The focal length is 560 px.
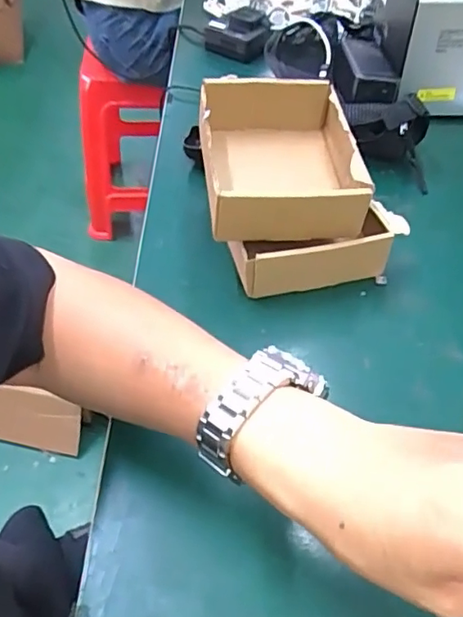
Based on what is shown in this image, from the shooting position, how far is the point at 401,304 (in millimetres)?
502

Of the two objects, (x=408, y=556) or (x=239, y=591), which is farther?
(x=239, y=591)

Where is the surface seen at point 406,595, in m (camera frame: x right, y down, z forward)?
(0.076, 0.125, 0.240)

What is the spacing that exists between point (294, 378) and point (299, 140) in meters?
0.351

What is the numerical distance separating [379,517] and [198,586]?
6.89 inches

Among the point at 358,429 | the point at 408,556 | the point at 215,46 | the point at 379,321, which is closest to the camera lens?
the point at 408,556

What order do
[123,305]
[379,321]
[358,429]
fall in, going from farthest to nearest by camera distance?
[379,321], [123,305], [358,429]

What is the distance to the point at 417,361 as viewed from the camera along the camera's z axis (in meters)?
0.461

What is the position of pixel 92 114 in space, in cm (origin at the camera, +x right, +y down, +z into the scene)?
(-33.8, -47.6, 139.1)

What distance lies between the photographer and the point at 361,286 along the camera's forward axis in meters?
0.516

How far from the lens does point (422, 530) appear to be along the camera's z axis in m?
0.222

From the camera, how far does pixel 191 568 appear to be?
0.366m

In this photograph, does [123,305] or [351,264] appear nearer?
[123,305]

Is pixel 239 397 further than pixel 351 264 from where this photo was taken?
No

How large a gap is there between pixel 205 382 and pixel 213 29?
2.170ft

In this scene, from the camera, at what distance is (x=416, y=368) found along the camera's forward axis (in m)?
0.457

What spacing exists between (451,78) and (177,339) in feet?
1.741

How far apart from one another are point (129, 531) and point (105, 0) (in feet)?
3.576

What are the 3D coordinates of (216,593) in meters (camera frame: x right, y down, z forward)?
(-0.010, 0.181, 0.356)

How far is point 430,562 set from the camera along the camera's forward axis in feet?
0.728

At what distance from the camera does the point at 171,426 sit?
0.337m

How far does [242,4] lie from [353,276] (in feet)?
1.814

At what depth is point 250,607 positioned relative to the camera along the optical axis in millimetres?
352
